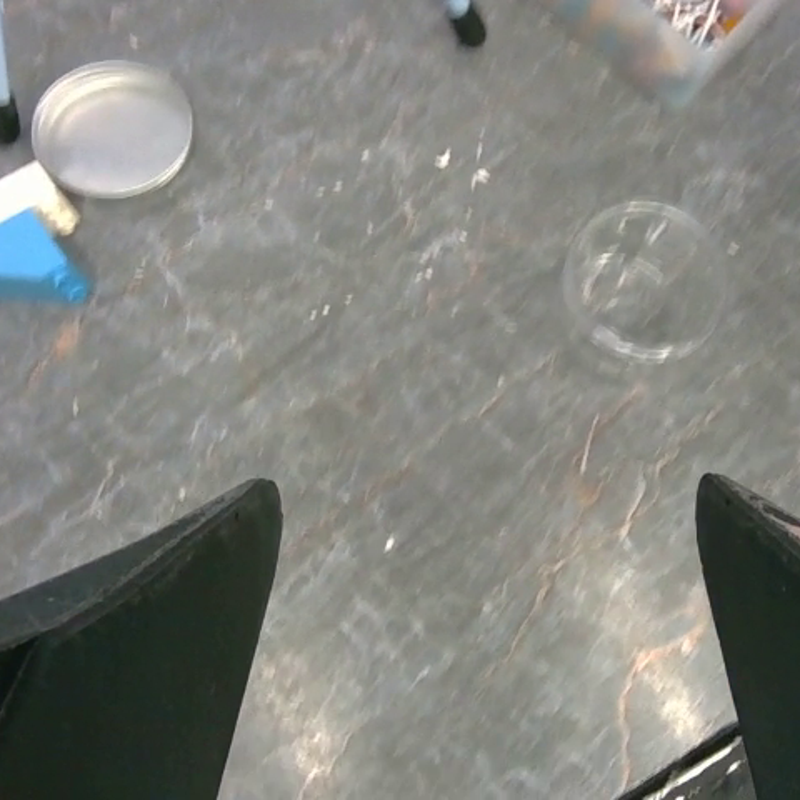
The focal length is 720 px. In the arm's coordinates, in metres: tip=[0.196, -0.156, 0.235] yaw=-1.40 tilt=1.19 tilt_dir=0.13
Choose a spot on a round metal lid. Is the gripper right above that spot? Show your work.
Round metal lid: pixel (112, 120)
Spot straight below the gripper: (442, 573)
Offset right in the image ≈ -0.190 m
Offset up in the image ≈ 0.249 m
Image right, in the arm's axes = (cos(yaw), sin(yaw)) = (cos(-1.40), sin(-1.40)) = (0.170, -0.985)
Image up, in the arm's axes = (-sin(yaw), cos(yaw)) = (0.985, 0.170)
Move = offset right × image right + offset up × image up = -0.190 × (0.170, -0.985) + 0.249 × (0.985, 0.170) = (0.213, 0.229) m
Goal = tip + move = (0.196, -0.156) + (0.213, 0.229) = (0.409, 0.073) m
Length of the move = √(0.213² + 0.229²) = 0.313 m
Lined up (within 0.02 m)? 0.313 ≥ 0.02, so no
